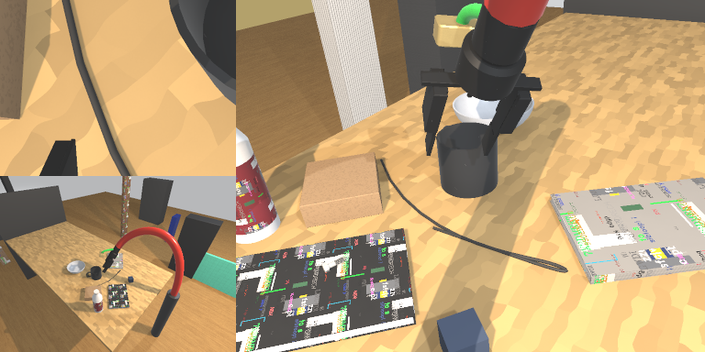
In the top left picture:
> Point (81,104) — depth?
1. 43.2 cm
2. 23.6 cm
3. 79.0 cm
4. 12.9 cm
2
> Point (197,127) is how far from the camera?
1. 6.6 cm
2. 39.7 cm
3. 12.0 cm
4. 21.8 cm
4
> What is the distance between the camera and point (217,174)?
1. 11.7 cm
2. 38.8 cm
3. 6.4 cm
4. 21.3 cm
4
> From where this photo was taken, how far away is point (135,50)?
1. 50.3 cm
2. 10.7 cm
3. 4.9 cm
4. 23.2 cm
4
